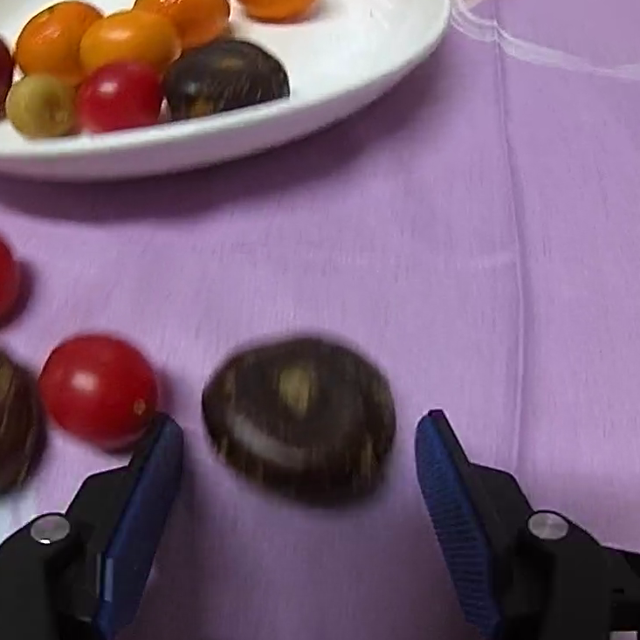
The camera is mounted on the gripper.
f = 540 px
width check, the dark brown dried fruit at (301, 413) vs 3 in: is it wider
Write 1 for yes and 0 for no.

0

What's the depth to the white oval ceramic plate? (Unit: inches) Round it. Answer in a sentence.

The estimated depth of the white oval ceramic plate from the camera is 9 in.

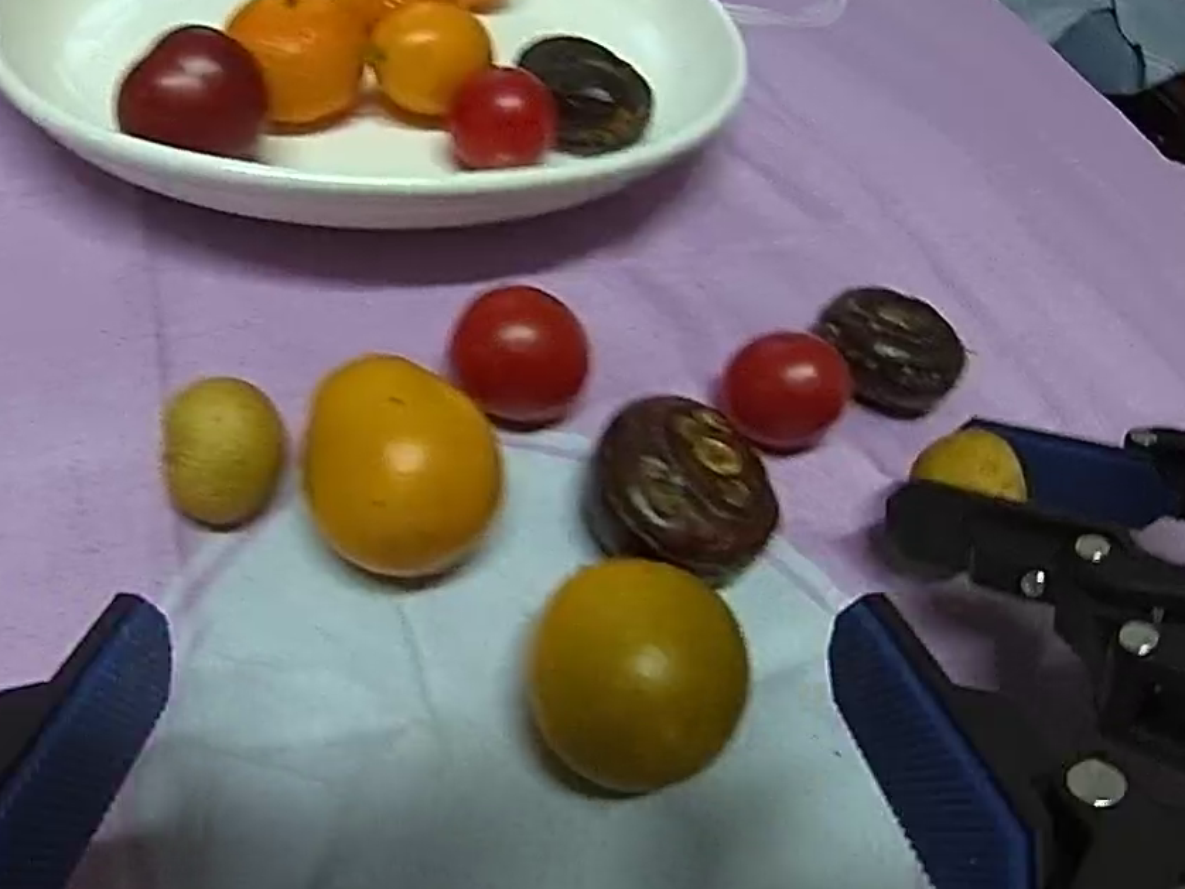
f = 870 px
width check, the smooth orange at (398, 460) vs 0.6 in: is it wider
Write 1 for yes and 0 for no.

1

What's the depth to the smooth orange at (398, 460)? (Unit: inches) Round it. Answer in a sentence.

The estimated depth of the smooth orange at (398, 460) from the camera is 6 in.

